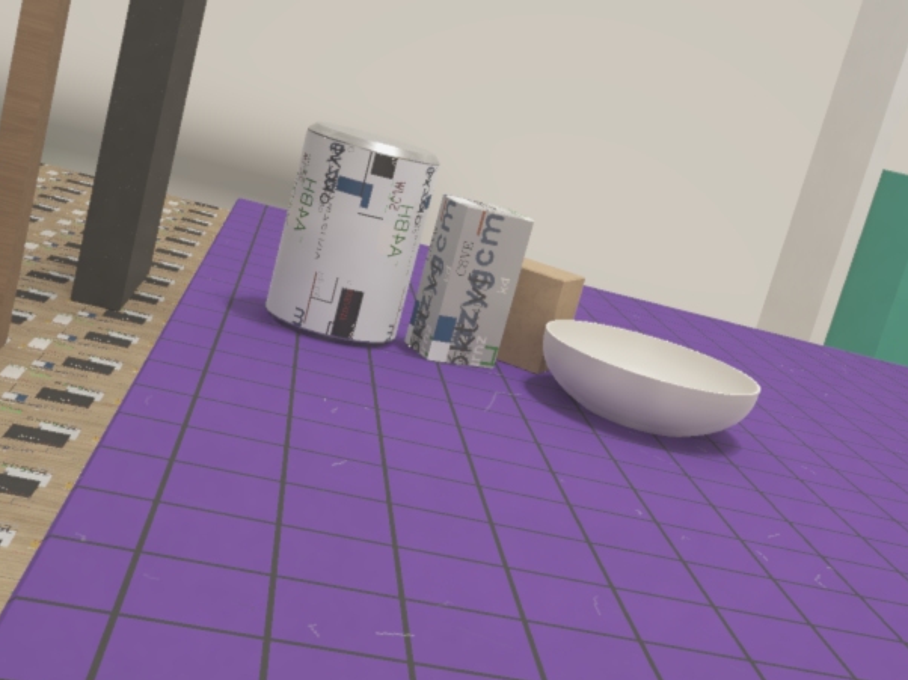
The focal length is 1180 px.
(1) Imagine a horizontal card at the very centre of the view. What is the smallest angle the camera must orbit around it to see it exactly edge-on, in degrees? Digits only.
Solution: 12
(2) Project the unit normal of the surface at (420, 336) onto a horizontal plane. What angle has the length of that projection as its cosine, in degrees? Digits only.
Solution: 0
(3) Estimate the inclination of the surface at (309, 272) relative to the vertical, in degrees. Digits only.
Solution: 0
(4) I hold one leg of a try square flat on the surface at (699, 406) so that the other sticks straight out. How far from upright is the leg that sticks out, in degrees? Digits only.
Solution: 78
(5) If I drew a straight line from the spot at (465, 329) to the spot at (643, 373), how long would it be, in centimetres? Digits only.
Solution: 12.4
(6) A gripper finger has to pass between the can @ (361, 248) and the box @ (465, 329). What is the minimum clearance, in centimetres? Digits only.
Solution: 0.7
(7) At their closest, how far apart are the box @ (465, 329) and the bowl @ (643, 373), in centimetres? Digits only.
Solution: 2.3
